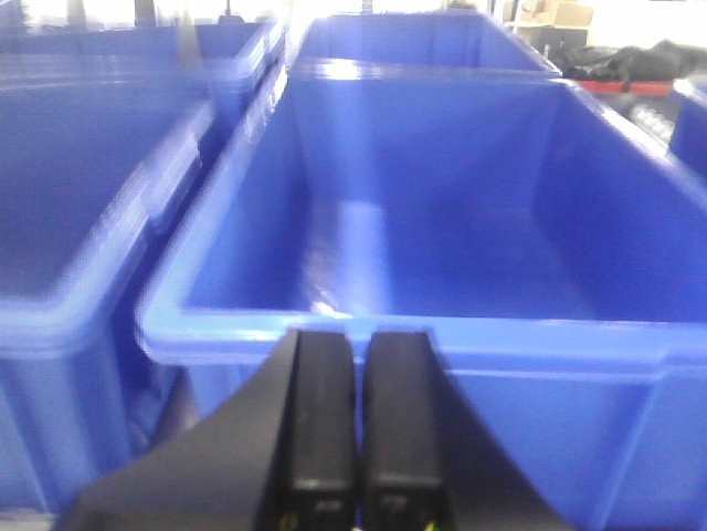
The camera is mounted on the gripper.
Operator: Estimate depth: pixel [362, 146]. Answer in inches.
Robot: 26
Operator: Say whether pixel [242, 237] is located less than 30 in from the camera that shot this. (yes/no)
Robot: Yes
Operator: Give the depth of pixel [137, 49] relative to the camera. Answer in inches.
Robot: 33
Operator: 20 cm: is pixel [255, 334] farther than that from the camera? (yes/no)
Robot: Yes
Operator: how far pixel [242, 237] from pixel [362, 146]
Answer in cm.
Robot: 31
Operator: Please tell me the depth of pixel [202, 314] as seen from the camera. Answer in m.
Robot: 0.26
